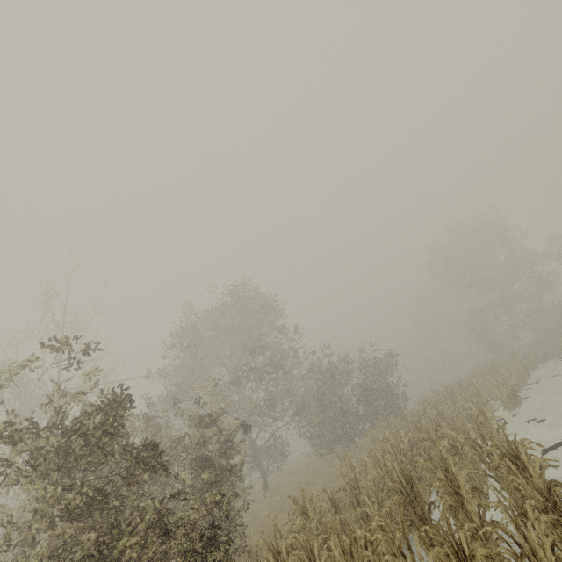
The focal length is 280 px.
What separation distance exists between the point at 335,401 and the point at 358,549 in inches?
621

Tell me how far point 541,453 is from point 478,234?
99.5 ft

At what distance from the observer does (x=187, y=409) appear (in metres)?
17.6

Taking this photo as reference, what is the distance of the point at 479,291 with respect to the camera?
111ft

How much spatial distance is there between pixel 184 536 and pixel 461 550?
4981 mm

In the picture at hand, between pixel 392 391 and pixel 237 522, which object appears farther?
pixel 392 391

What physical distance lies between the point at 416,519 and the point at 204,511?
13.9 feet

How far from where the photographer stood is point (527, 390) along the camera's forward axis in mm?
18766

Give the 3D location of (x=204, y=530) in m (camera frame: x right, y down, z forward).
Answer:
(-1.51, 4.90, 5.51)

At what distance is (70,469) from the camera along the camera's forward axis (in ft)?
16.3

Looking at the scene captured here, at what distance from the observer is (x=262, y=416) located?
17328 millimetres

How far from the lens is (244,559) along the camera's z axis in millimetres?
8531

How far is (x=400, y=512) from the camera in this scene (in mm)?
3984

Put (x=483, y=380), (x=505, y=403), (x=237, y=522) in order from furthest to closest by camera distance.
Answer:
1. (x=483, y=380)
2. (x=505, y=403)
3. (x=237, y=522)

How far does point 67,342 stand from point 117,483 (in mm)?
3171

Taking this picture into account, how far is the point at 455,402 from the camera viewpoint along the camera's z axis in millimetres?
14547

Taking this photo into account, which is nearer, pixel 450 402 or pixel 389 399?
pixel 450 402

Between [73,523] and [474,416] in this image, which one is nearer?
[73,523]

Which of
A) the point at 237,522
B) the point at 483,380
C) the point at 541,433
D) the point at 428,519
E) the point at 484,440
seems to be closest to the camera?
the point at 428,519
